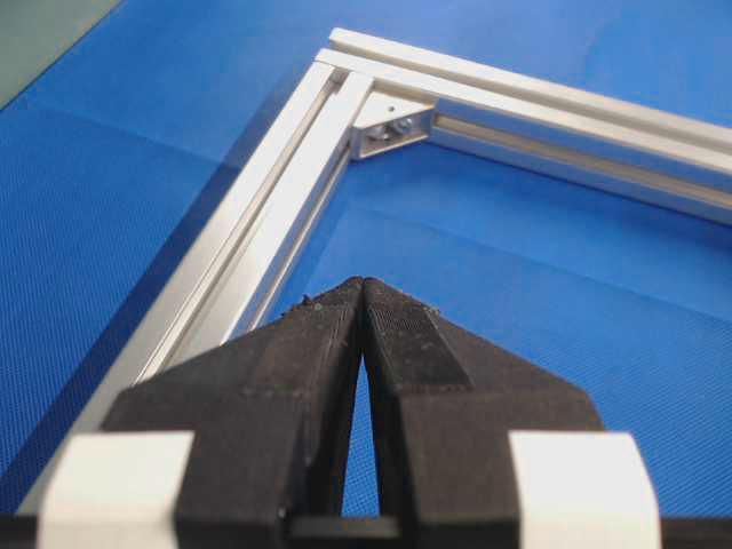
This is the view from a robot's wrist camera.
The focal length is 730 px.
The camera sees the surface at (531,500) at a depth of 6.3 cm.
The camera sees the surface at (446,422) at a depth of 7.2 cm.
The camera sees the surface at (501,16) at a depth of 40.4 cm.
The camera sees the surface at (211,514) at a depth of 6.2 cm.
